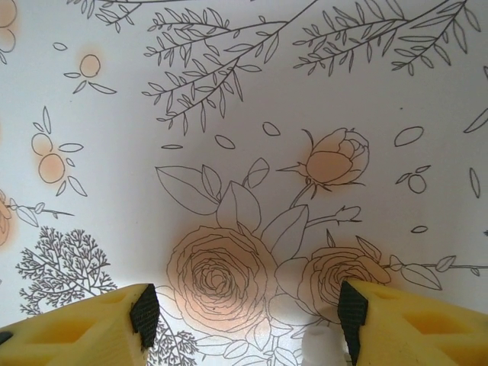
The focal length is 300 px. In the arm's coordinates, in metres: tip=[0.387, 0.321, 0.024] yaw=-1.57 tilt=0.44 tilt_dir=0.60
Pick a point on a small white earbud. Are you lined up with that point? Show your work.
Small white earbud: pixel (321, 347)
Going straight down, the gripper lands at: (255, 286)
Gap right in the picture ≈ 0.022 m
Gap up in the picture ≈ -0.019 m
Picture right, in the arm's axes = (cos(yaw), sin(yaw)) = (cos(-1.57), sin(-1.57)) = (0.001, -1.000)
Picture up, in the arm's axes = (-sin(yaw), cos(yaw)) = (1.000, 0.001)
Move = gap right × picture right + gap up × picture up = 0.022 × (0.001, -1.000) + (-0.019) × (1.000, 0.001) = (-0.019, -0.022) m
New position = tip + move = (0.387, 0.321) + (-0.019, -0.022) = (0.368, 0.299) m
Distance to move = √((-0.019)² + (-0.022)²) = 0.029 m
Lined up (within 0.02 m)? 0.029 ≥ 0.02, so no
